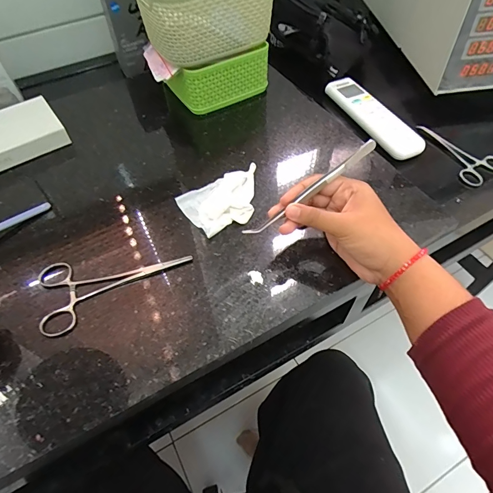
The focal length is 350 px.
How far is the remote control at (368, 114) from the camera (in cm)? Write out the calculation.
Edges: (332, 81), (416, 156)
True size across the line of sight ≈ 16.2 cm
Size in the image = √((416 − 332)² + (156 − 81)²) = 113 px
Distance from the camera = focal length × true size / size in the image = 350 × 16.2 / 113 = 50.2 cm
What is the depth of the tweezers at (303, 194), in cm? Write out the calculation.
Edges: (249, 234), (375, 143)
True size across the line of sight ≈ 14.4 cm
Size in the image = √((375 − 249)² + (234 − 143)²) = 155 px
Distance from the camera = focal length × true size / size in the image = 350 × 14.4 / 155 = 32.5 cm
